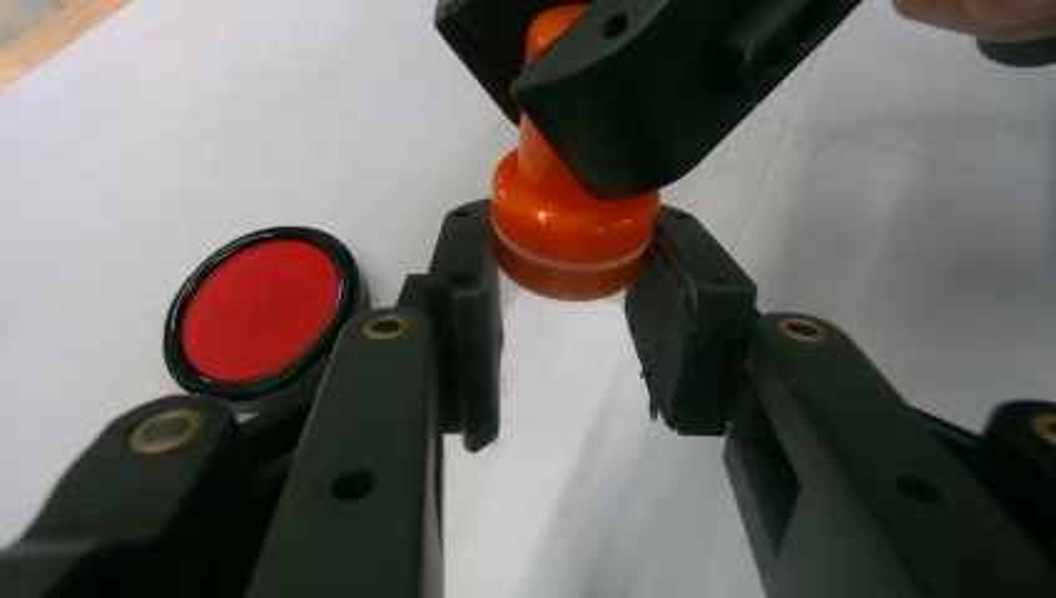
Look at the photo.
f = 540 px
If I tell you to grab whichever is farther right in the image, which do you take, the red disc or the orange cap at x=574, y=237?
the orange cap
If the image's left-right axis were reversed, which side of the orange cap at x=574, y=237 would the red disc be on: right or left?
right
